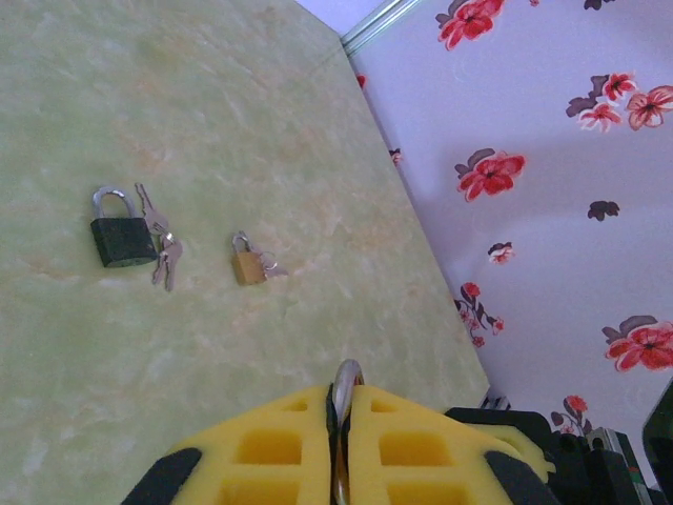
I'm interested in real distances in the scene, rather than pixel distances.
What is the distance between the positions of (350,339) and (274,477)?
356 mm

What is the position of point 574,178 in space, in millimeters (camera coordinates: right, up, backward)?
(383, 119, -660)

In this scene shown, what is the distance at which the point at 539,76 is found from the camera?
675 millimetres

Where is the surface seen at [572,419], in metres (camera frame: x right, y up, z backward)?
(0.392, -0.277, -0.679)

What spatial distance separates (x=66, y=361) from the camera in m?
0.204

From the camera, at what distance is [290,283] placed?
37.3 centimetres

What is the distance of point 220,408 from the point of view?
0.862 feet

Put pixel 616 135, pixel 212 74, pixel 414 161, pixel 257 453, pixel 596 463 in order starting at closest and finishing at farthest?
pixel 257 453 < pixel 596 463 < pixel 212 74 < pixel 616 135 < pixel 414 161

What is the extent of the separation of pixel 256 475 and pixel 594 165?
0.738 metres

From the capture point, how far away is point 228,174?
14.33 inches

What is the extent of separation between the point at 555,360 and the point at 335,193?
479 mm

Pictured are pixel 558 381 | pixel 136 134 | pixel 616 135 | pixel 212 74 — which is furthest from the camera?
pixel 558 381

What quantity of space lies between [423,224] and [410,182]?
8.5cm

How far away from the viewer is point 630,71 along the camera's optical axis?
0.616 metres

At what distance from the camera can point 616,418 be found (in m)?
0.648

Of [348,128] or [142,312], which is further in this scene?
[348,128]

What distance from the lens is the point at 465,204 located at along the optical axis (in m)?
0.747

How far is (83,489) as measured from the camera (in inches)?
7.43

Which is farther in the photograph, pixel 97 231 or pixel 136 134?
pixel 136 134

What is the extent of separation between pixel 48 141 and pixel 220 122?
0.539ft

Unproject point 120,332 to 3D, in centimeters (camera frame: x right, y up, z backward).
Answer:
(-12.2, -4.6, -23.1)

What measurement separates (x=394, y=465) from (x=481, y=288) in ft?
2.342

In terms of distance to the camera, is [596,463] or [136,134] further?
[136,134]
